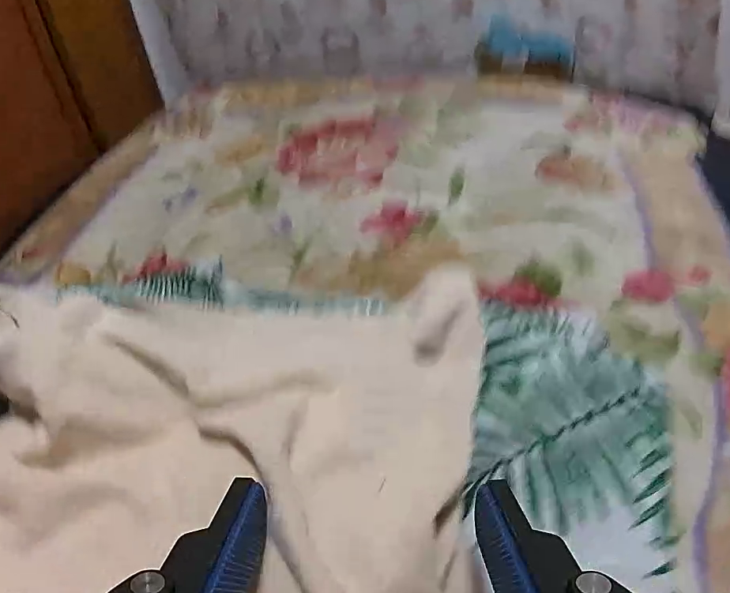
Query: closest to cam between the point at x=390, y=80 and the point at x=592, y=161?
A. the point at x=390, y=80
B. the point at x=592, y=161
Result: B
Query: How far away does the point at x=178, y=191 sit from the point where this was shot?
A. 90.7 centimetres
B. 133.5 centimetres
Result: A
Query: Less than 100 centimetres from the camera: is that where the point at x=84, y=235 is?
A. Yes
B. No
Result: A
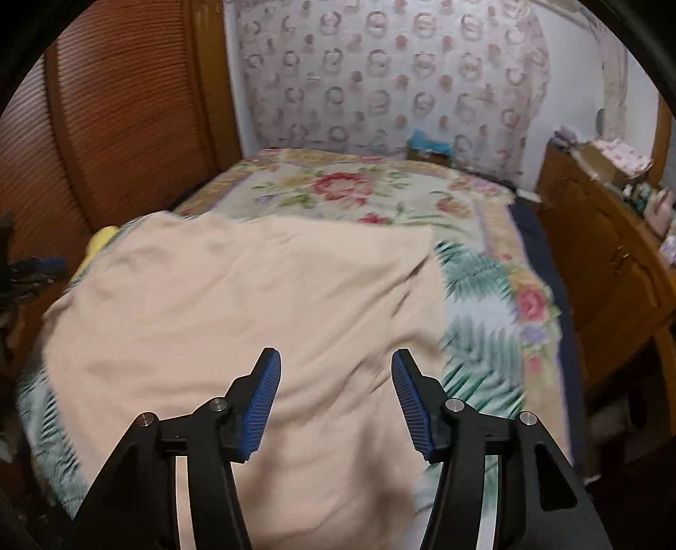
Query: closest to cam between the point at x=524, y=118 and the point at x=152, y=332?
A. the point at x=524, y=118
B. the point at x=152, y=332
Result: B
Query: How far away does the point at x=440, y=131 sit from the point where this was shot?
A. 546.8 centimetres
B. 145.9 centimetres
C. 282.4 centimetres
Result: B
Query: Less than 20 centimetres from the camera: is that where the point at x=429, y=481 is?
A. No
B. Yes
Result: B
